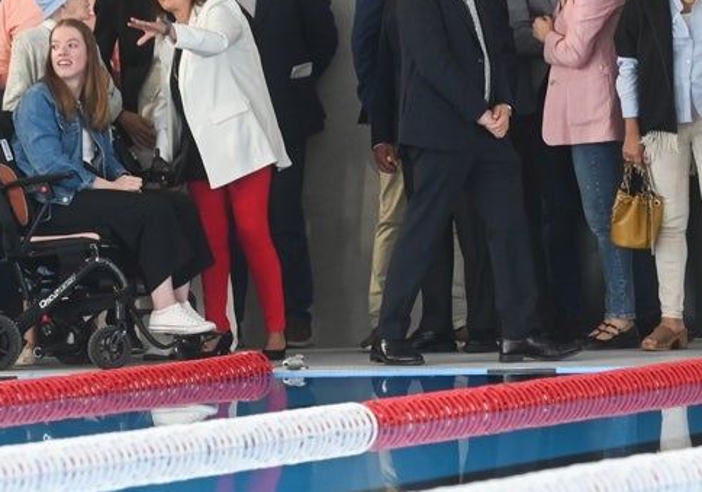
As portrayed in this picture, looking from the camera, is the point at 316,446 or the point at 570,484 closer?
the point at 570,484

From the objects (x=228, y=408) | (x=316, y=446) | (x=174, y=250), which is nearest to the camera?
(x=316, y=446)

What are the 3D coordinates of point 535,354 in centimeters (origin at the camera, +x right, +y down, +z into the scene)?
(79, 46, 1922)

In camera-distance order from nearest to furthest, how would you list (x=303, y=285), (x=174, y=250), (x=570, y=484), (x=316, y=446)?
1. (x=570, y=484)
2. (x=316, y=446)
3. (x=174, y=250)
4. (x=303, y=285)

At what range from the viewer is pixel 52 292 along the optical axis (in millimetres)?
18682

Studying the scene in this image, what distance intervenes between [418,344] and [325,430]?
23.0 ft

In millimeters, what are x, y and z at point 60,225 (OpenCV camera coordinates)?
(-1209, -84, 18751)

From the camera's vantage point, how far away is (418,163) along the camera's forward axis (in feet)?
62.2

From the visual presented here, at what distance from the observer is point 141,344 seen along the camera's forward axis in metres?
20.1

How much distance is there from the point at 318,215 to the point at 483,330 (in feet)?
7.17

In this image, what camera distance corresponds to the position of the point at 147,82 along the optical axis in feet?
66.8

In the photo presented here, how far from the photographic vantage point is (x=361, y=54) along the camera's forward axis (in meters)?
21.2

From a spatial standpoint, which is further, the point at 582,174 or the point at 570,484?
the point at 582,174

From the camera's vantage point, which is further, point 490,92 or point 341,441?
point 490,92

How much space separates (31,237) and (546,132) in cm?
273

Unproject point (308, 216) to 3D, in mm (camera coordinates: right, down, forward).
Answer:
(-222, -150, 23350)

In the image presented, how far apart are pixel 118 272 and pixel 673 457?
757 cm

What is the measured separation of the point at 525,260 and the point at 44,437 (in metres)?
5.62

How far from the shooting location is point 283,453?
12.6 metres

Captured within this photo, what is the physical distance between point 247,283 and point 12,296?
4.01ft

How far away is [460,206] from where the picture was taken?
20347mm

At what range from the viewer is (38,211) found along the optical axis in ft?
62.4

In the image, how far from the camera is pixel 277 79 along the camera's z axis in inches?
858
